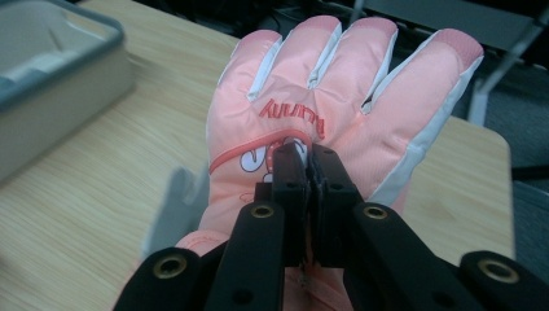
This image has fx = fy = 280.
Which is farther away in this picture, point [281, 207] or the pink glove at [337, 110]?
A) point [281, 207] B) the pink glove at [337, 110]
B)
